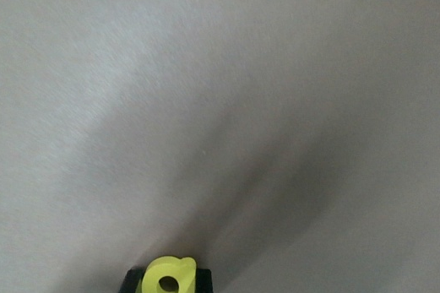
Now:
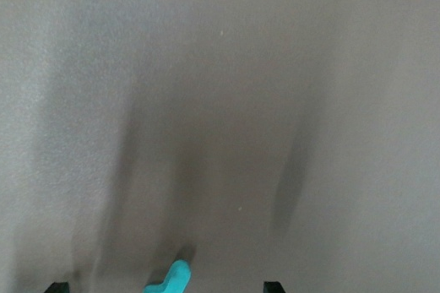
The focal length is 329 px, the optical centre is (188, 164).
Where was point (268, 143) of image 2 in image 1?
[211, 267]
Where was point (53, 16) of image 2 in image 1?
[55, 82]
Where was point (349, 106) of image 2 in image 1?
[304, 263]
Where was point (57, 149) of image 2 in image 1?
[12, 197]
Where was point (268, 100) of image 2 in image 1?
[226, 228]
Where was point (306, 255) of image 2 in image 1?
out of view
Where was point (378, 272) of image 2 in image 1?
out of view
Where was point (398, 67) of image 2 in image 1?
[368, 245]
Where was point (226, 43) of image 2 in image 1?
[205, 162]
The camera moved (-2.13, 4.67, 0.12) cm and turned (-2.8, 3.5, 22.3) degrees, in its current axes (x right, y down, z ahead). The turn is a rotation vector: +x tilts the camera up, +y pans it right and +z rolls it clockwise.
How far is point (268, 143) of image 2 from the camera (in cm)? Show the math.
Same point in image 1: (211, 267)
Lens distortion: small
Without the rotation = (211, 267) rotated by (2.8, -3.5, -22.3) degrees = (225, 237)
Disparity in y = 237 - 143 = 94 px
Pixels from centre = 237 - 164 = 73 px
Depth = (focal length × move down - pixels from centre × move ahead) / disparity = (329 × 4.67 - 73 × 0.12) / 94 = (1536.43 - 8.76) / 94 = 1527.67 / 94 = 16.3 cm
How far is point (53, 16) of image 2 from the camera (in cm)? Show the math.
Same point in image 1: (55, 82)
Lens distortion: small
Without the rotation = (55, 82) rotated by (2.8, -3.5, -22.3) degrees = (5, 126)
Disparity in y = 126 - 16 = 110 px
Pixels from centre = 126 - 164 = -38 px
Depth = (focal length × move down - pixels from centre × move ahead) / disparity = (329 × 4.67 - (-38) × 0.12) / 110 = (1536.43 - (-4.56)) / 110 = 1540.99 / 110 = 14.0 cm
